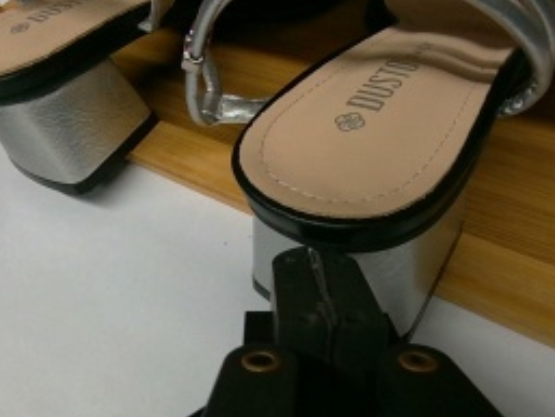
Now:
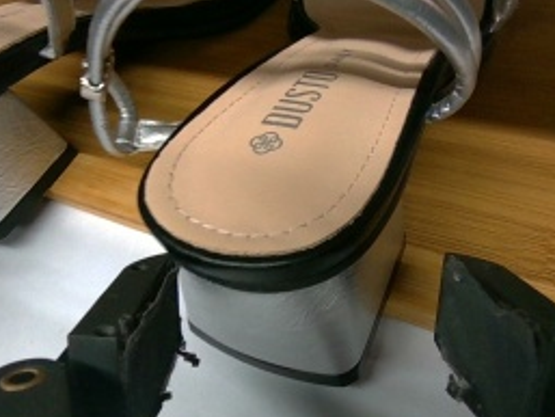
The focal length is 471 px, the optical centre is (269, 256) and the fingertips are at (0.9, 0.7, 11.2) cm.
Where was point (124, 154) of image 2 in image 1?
[206, 124]
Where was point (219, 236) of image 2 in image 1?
[304, 198]
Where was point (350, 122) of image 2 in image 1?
[427, 109]
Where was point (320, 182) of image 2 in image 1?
[397, 160]
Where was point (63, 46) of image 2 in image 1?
[160, 21]
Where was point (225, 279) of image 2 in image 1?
[304, 237]
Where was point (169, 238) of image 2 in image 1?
[260, 196]
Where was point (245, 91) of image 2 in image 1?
[330, 74]
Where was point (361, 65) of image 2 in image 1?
[440, 59]
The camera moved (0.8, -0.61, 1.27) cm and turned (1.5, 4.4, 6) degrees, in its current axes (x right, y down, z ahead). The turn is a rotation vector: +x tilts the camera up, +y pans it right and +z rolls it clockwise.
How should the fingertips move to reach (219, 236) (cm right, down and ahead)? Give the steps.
In image 1: (304, 198)
Lens distortion: small
With the camera's turn undone = (304, 198) rotated by (-1.5, -4.4, -6) degrees = (262, 209)
Parallax in x = 262 - 219 = 43 px
Pixels from centre = 262 - 269 = -7 px
Depth = (focal length * move right - pixels from centre * move ahead) / parallax = (471 * 0.8 - (-7) * 1.27) / 43 = (376.8 - (-8.89)) / 43 = 385.69 / 43 = 9.0 cm
Right of the camera = (x - centre x) * depth / focal length = (219 - 269) * 9.0 / 471 = -1.0 cm
Down from the camera = (y - centre y) * depth / focal length = (236 - 256) * 9.0 / 471 = -0.4 cm
Offset = (right, down, depth) - fingertips = (-1.0, -0.4, 9.0) - (0.9, 0.7, 11.2) = (-1.9, -1.1, -2.2) cm
Between the fingers? maybe
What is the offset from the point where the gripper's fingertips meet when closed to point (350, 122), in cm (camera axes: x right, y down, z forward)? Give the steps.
In image 1: (427, 109)
Lens distortion: small
With the camera's turn undone = (427, 109) rotated by (-1.5, -4.4, -6) degrees = (372, 112)
Parallax in x = 372 - 350 = 22 px
Pixels from centre = 372 - 269 = 103 px
Depth = (focal length * move right - pixels from centre * move ahead) / parallax = (471 * 0.8 - 103 * 1.27) / 22 = (376.8 - 130.81) / 22 = 245.99 / 22 = 11.2 cm
Right of the camera = (x - centre x) * depth / focal length = (350 - 269) * 11.2 / 471 = 1.9 cm
Down from the camera = (y - centre y) * depth / focal length = (122 - 256) * 11.2 / 471 = -3.2 cm
Offset = (right, down, depth) - fingertips = (1.9, -3.2, 11.2) - (0.9, 0.7, 11.2) = (1.0, -3.9, 0.0) cm
Between the fingers? no
